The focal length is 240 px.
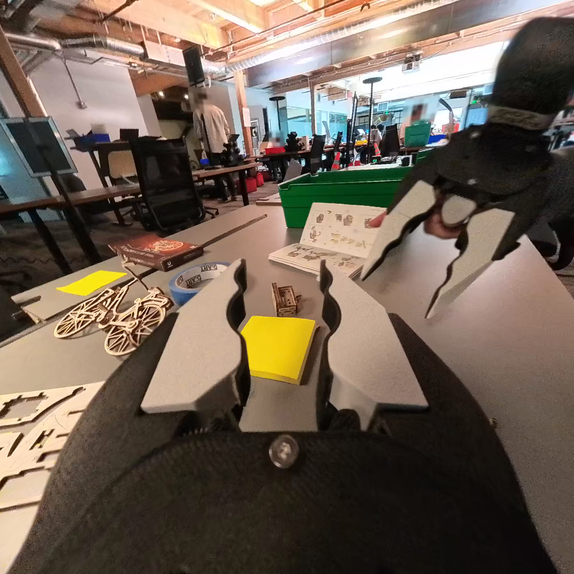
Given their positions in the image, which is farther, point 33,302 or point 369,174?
point 369,174

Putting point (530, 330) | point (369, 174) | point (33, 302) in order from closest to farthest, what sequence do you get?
1. point (530, 330)
2. point (33, 302)
3. point (369, 174)

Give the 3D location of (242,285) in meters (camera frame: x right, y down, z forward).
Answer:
(-0.020, -0.001, 0.109)

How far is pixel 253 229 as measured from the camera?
62.8 centimetres

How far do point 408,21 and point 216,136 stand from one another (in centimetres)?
431.3

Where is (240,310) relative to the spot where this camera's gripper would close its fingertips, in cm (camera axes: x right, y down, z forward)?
(-2.0, 2.5, -4.9)

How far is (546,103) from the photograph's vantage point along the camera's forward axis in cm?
14.6

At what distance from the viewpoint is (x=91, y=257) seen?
2.103 m

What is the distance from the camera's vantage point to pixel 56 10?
3004 millimetres

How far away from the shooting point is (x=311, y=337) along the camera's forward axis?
24.7 cm

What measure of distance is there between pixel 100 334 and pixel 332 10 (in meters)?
6.861

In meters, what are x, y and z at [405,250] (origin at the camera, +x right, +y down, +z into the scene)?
(0.207, -0.064, 0.421)

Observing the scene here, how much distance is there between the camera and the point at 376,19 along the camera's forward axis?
4.288m

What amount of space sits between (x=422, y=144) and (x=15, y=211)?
436.0 centimetres

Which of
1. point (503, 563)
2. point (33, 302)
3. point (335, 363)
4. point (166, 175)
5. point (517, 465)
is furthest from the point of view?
point (166, 175)

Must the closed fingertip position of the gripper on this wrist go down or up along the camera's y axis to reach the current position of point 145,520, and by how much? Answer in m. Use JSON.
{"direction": "down", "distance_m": 0.055}

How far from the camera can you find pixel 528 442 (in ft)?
0.500

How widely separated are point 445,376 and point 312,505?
0.168 feet

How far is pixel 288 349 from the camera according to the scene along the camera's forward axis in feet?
0.760

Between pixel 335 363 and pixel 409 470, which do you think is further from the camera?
pixel 335 363

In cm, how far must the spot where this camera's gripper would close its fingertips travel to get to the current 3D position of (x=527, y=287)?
32.5

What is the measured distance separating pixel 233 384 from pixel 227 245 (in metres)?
0.496

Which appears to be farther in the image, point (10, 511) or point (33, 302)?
point (33, 302)

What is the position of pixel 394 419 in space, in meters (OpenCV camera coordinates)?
(0.027, 0.033, 0.060)

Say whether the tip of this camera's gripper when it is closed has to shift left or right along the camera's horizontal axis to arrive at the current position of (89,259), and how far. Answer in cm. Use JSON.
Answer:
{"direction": "left", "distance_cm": 175.6}

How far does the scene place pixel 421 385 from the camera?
0.068 m

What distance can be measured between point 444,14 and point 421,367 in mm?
6630
